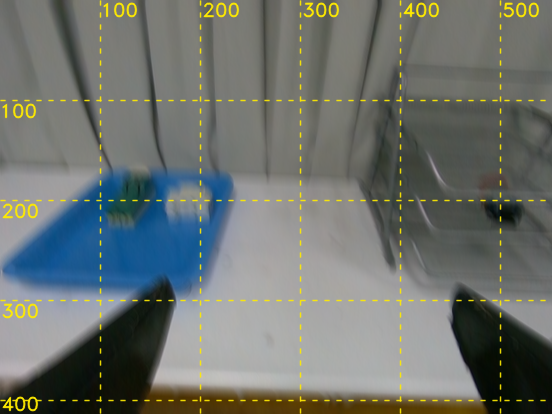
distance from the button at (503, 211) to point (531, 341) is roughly 0.562 m
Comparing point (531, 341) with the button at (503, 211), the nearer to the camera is point (531, 341).
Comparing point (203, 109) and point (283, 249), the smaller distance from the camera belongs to point (283, 249).
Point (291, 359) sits 0.374 m from the camera.
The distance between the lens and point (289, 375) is 0.358 m.
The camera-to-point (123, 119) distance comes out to 0.675 m.
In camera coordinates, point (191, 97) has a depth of 0.644 m.
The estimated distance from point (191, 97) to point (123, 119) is 0.148 m.
